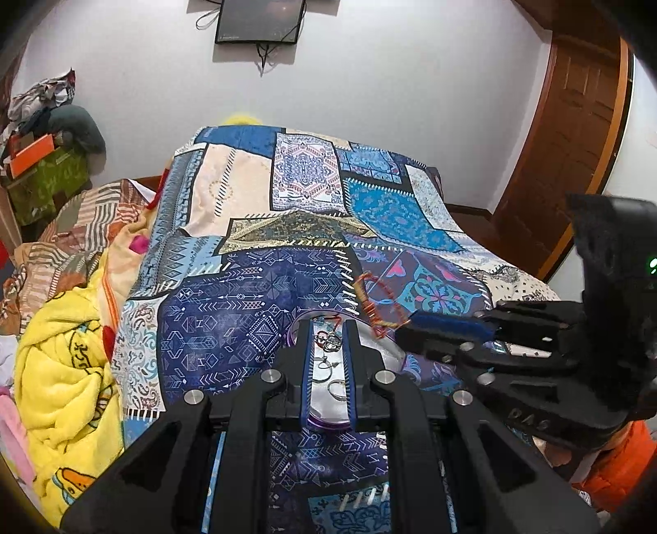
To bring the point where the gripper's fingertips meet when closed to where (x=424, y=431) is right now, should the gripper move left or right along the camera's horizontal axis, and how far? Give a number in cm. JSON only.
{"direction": "right", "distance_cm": 2.4}

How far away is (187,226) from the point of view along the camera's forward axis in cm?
34.0

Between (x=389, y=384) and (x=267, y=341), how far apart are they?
0.146 meters

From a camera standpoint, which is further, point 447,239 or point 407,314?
point 447,239

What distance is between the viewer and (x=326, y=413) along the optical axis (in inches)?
6.12

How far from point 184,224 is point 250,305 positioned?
0.810 feet

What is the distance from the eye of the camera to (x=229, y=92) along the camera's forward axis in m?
0.969

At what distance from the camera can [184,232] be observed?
0.330 meters

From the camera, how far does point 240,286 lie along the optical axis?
0.229 meters

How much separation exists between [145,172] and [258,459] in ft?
5.170

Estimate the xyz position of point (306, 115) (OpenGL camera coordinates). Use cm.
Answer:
(-12.5, 78.9, -116.8)

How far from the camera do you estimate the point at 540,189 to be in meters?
1.331

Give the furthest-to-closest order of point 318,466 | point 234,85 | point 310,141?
point 234,85
point 310,141
point 318,466

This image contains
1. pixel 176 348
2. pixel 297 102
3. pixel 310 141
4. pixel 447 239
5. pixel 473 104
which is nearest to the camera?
pixel 176 348

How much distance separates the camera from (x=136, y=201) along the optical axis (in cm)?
61.3

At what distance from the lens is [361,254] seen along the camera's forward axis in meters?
0.300

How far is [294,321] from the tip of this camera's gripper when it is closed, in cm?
9.7

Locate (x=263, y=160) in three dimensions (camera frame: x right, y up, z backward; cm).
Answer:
(-15.8, 24.7, -54.9)

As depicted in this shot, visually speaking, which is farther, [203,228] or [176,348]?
[203,228]

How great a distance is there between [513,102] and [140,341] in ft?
7.631

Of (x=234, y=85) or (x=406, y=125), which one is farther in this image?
(x=406, y=125)

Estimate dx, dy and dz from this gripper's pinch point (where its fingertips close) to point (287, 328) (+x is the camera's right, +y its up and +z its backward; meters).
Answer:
(-0.037, -0.021, -0.083)

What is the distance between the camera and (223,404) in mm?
67

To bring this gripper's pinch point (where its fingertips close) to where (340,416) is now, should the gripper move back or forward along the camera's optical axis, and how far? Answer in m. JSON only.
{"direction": "forward", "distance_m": 0.023}

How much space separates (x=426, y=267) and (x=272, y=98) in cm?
120.0

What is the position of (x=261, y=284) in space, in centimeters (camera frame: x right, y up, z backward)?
(-6.6, -1.9, -23.7)

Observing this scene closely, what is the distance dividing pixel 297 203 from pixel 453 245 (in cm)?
36.2
